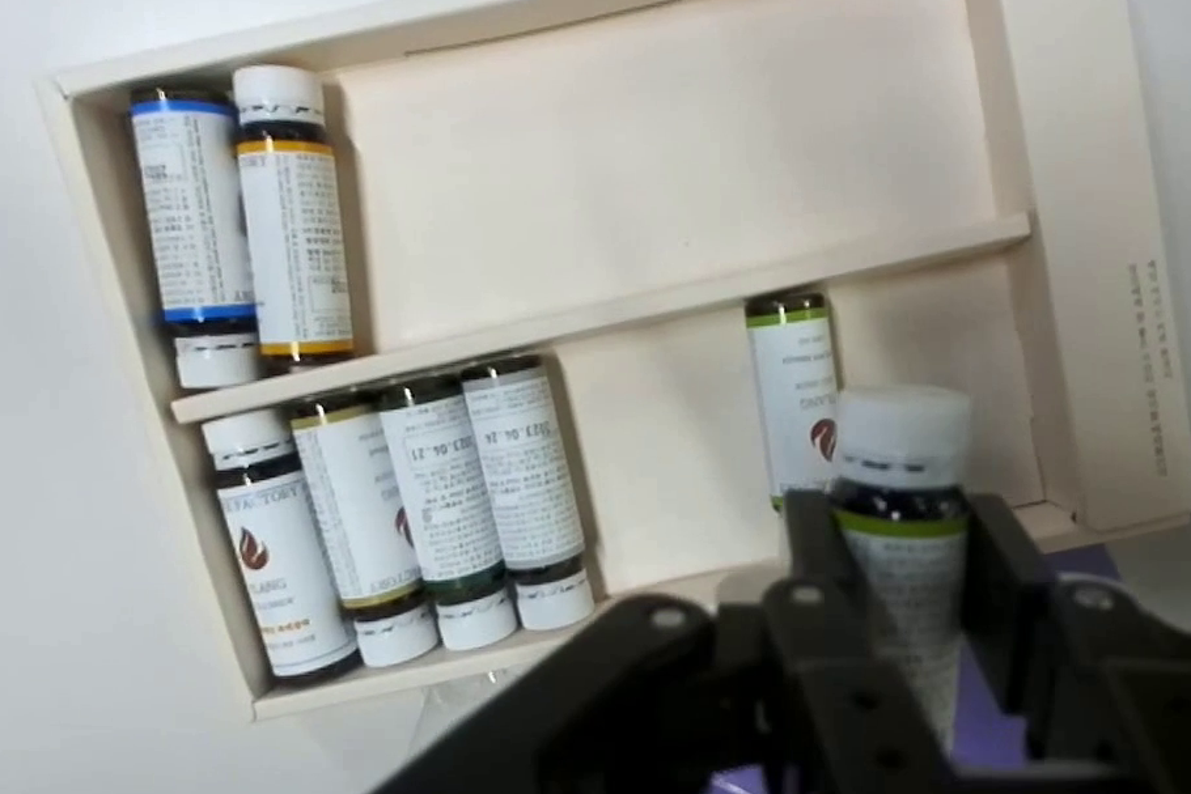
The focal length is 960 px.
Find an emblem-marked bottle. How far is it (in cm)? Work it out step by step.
Pixel: (181, 117)
Endpoints: (181, 88), (210, 387)
Size in pixels = √((210 - 181)² + (387 - 88)²) = 300 px
Actual size ≈ 7.9 cm
Depth = focal length · actual size / size in pixels = 960 · 7.9 / 300 = 25.3 cm
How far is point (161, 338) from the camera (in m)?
0.265
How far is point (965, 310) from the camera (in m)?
0.294
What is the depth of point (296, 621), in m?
0.272
